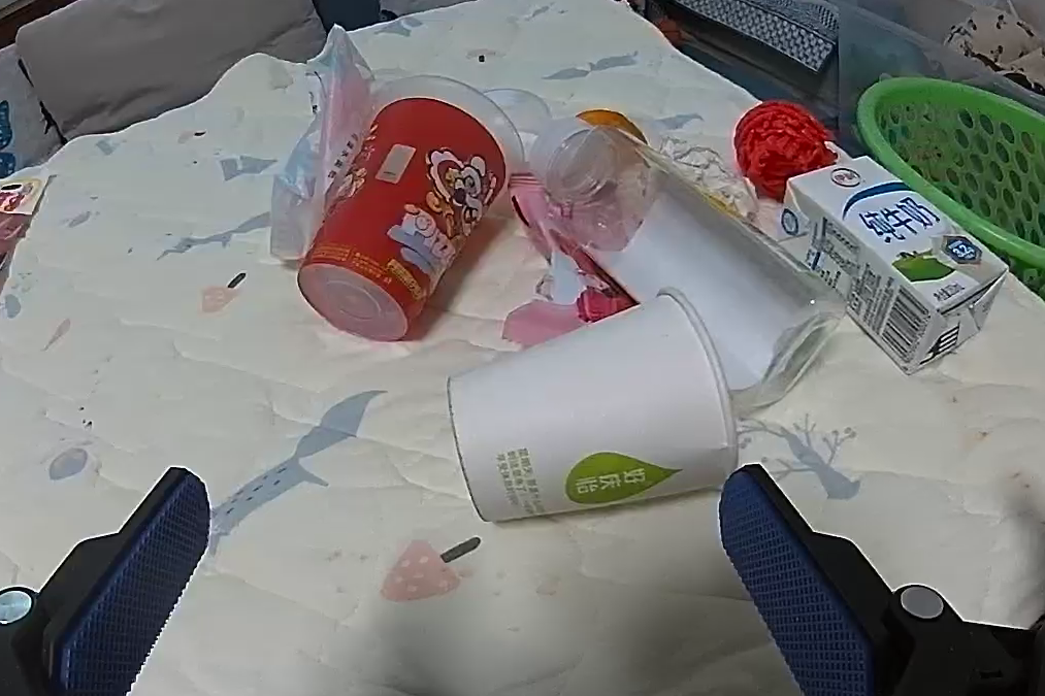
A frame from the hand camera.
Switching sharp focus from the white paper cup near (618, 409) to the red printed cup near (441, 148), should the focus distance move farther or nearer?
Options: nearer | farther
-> farther
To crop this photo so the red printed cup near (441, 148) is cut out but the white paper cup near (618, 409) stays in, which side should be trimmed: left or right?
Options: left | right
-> left
